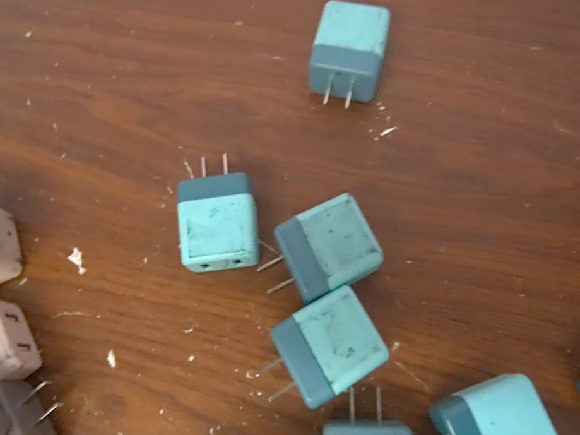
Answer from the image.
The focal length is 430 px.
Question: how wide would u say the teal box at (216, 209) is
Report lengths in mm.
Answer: 42

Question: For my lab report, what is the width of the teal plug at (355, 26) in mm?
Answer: 40

